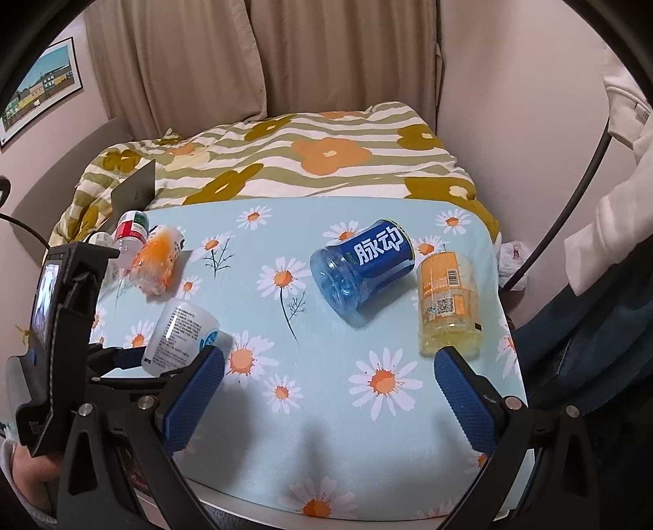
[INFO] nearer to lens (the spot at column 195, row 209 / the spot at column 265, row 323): the spot at column 265, row 323
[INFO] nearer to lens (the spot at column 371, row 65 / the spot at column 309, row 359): the spot at column 309, row 359
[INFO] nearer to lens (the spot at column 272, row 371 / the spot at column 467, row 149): the spot at column 272, row 371
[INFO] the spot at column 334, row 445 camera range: 172 millimeters
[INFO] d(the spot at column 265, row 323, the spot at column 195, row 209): 276 millimeters
